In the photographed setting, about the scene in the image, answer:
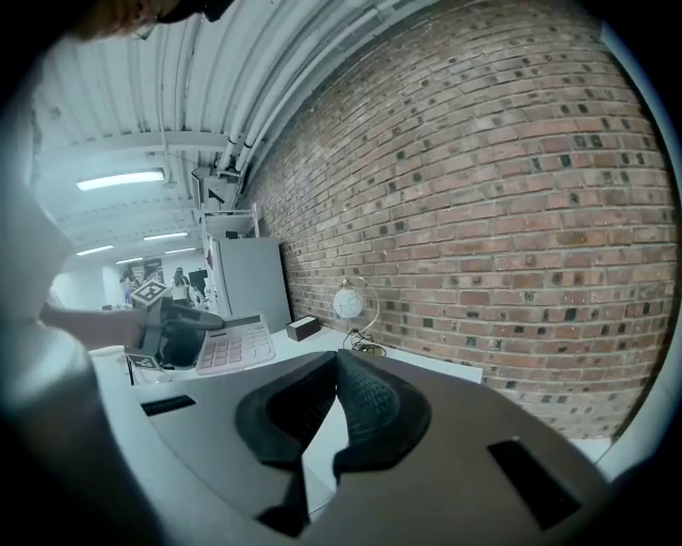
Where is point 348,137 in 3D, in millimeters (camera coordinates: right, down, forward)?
(49, -719, 725)

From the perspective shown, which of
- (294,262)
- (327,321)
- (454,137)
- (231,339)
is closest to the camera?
(231,339)

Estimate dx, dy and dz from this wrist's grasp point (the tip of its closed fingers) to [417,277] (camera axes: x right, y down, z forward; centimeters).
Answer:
(32.2, -2.3, 51.4)

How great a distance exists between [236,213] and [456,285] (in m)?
2.106

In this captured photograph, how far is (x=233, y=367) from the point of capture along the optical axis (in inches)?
7.52

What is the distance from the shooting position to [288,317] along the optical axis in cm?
140.2

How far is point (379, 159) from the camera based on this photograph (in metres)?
0.638

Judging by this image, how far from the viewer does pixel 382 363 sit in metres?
0.079

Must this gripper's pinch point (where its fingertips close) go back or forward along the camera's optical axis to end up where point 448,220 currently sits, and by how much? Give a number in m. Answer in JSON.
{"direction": "forward", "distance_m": 0.391}

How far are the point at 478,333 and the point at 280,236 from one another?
156.8 centimetres

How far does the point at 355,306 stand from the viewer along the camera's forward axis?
66.2cm

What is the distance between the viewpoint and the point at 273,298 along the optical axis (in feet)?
4.311

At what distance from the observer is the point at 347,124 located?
71.1 cm

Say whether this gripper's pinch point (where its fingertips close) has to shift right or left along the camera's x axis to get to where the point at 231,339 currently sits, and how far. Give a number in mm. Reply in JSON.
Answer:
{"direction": "left", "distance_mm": 183}

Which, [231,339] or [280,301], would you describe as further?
[280,301]

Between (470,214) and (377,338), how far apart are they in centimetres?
70.8

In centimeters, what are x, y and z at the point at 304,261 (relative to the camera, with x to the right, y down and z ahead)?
(-27.4, -6.6, 122.4)

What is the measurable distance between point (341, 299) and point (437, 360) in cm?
49.8

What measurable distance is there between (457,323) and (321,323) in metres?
0.914

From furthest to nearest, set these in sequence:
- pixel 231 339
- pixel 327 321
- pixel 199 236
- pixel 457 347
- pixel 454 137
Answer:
pixel 199 236
pixel 327 321
pixel 457 347
pixel 454 137
pixel 231 339

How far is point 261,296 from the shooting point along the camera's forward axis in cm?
124.0

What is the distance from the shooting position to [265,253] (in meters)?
1.289

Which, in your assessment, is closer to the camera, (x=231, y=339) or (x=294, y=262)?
(x=231, y=339)

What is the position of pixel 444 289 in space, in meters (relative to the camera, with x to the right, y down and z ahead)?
(0.396, 0.072, 0.545)

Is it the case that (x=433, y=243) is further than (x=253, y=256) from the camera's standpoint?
No

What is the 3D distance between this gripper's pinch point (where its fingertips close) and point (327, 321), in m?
1.070

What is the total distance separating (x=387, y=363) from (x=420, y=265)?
1.991ft
